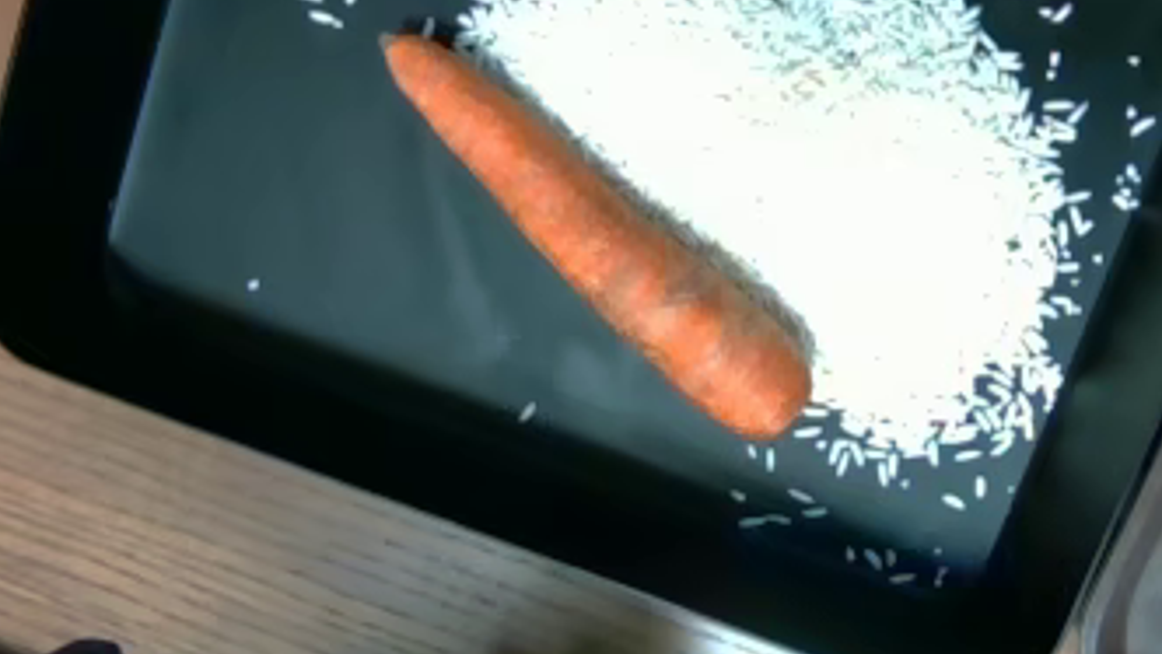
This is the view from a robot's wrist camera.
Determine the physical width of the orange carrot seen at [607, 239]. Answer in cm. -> I'd estimate 2.4 cm.
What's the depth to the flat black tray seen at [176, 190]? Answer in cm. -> Depth: 30.0 cm.
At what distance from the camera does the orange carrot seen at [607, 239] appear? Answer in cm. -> Roughly 27.1 cm.
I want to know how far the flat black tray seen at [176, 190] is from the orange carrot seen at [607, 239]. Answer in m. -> approx 0.120 m
